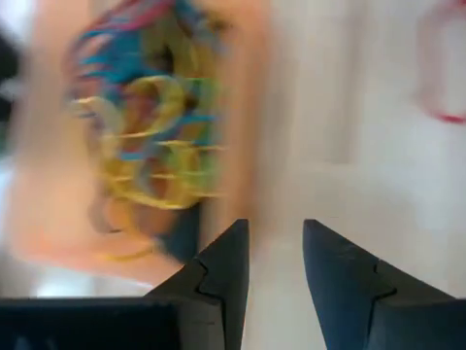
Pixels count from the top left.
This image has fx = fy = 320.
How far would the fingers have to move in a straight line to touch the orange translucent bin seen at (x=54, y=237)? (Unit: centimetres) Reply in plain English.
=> I'd put it at 20.2 cm.
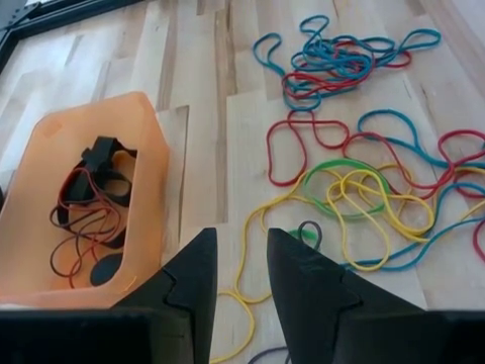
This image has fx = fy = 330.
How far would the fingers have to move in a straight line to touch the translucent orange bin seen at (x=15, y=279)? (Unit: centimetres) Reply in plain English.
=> I'd put it at 24.3 cm.
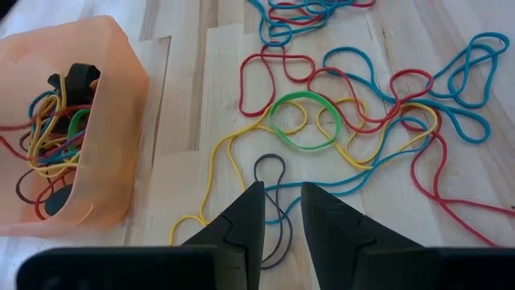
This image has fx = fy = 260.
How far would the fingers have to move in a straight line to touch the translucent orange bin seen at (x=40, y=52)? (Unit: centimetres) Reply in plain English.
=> I'd put it at 29.9 cm.
